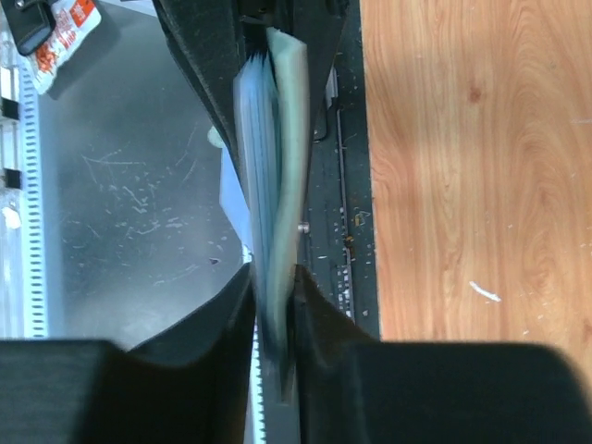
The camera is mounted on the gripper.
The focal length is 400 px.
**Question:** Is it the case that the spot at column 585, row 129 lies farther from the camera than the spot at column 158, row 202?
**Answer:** no

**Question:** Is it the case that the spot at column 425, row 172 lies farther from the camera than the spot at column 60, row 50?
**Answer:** no

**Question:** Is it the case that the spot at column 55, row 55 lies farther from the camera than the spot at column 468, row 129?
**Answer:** yes

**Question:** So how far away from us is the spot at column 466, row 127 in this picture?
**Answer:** It's 424 mm away.

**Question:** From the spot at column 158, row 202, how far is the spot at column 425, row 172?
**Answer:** Close to 343 mm.

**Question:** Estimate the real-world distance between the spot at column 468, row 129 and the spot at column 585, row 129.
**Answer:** Estimated: 107 mm.

